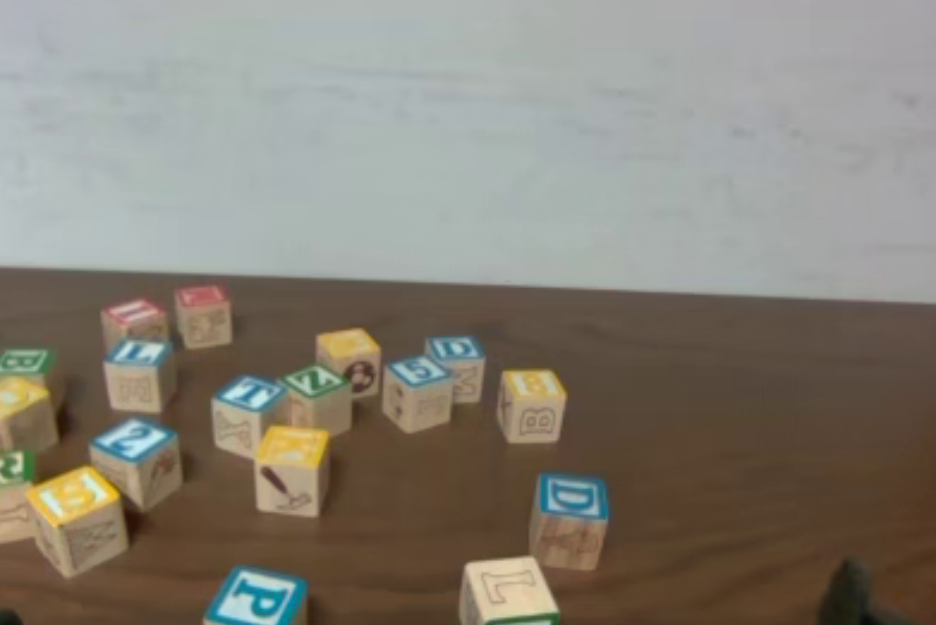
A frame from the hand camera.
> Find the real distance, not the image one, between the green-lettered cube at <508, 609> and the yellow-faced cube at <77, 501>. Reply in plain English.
Roughly 0.181m in a straight line.
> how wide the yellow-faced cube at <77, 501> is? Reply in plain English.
Just about 0.036m.
